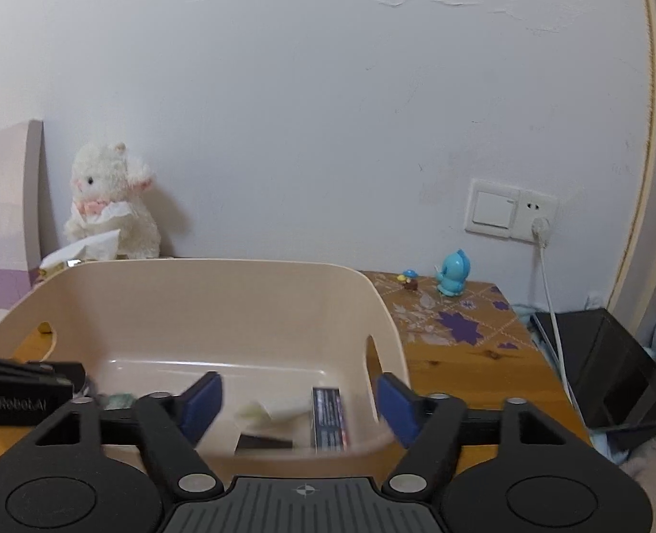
distance from camera to point (526,242) (cm)?
55.9 cm from the camera.
please estimate depth for point (6,325)
(Unit: cm)
It's about 19.5 cm away.
distance camera point (590,225)
(Unit: cm)
I'd say 53.7 cm.
